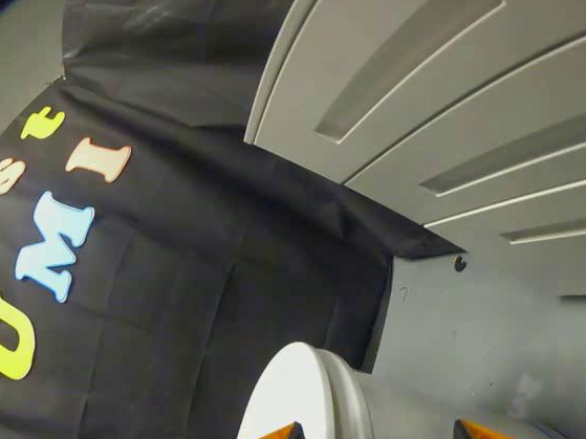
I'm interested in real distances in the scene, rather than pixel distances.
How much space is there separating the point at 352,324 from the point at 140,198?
2.848 ft

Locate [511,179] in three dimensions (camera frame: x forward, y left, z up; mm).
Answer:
(227, -164, 43)

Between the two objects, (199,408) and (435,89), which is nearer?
(435,89)

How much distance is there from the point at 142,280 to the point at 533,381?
3.510 feet

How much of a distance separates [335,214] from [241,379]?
2.198ft

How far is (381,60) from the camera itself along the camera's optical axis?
0.19 meters

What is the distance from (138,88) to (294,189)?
0.73 metres

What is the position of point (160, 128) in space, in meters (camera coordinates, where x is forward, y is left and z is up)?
(1.149, 0.489, 0.389)

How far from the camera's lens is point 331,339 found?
98.5cm

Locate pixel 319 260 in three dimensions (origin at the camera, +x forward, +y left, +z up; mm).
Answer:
(1108, -84, -151)

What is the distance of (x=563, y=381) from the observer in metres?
0.33

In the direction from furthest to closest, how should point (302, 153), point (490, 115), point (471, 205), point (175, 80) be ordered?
1. point (175, 80)
2. point (302, 153)
3. point (471, 205)
4. point (490, 115)

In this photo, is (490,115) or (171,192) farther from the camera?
(171,192)

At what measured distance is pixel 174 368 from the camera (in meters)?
0.90

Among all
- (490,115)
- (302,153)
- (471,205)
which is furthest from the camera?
(302,153)

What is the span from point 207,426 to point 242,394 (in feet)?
0.54

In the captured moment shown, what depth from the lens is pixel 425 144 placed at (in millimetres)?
246

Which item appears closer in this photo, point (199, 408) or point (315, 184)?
point (199, 408)

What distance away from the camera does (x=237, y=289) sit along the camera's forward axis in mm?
1029

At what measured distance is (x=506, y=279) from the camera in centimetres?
55.2

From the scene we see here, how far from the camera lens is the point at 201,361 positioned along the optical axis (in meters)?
0.91

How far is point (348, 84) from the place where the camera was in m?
0.22

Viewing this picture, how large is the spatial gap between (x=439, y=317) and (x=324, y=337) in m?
0.41
